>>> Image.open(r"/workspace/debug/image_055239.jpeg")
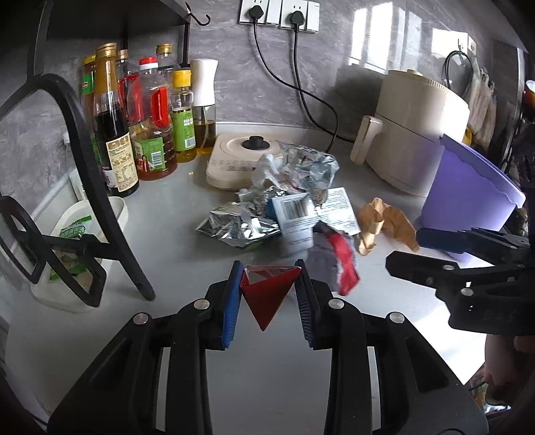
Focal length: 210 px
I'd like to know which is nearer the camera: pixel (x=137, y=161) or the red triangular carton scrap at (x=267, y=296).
the red triangular carton scrap at (x=267, y=296)
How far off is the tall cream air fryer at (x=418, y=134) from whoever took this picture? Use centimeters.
around 29.2 cm
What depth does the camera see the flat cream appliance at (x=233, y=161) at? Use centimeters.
around 34.0 cm
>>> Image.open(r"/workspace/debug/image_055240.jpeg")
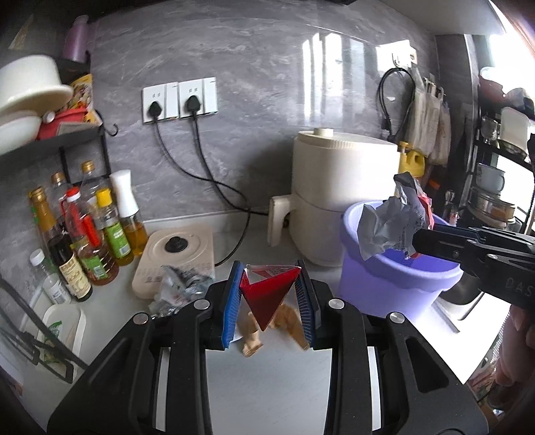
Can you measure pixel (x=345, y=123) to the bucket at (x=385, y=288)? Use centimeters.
around 46.6 cm
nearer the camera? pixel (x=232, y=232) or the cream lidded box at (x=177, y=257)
the cream lidded box at (x=177, y=257)
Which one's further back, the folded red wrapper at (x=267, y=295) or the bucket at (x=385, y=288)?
the bucket
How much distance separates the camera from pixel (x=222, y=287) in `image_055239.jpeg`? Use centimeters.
around 9.4 cm
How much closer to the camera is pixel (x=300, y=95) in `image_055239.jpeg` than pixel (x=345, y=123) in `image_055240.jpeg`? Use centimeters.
7.4 cm
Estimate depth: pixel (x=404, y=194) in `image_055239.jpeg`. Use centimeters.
around 37.7 cm
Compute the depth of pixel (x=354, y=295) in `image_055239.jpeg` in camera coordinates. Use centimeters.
around 19.1 cm
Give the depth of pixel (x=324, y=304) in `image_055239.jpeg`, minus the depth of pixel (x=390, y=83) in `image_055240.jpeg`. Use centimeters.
-38.6 cm
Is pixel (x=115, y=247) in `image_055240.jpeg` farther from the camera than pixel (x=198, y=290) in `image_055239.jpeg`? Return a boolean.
true
